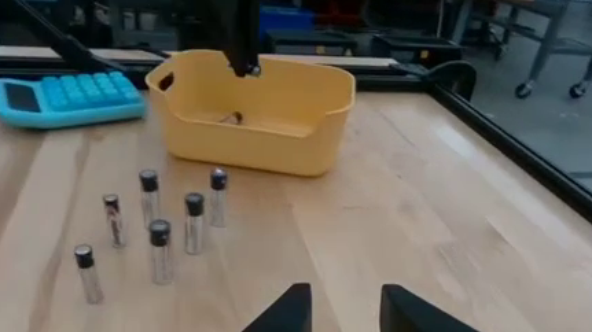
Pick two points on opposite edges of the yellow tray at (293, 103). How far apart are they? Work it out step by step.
Real size ≈ 18.3 cm
Edges: (150, 97), (343, 125)
Size in pixels = √((343 − 150)² + (125 − 97)²) = 195 px
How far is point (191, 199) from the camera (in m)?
0.318
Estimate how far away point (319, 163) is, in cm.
44.4
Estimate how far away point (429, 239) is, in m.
0.391
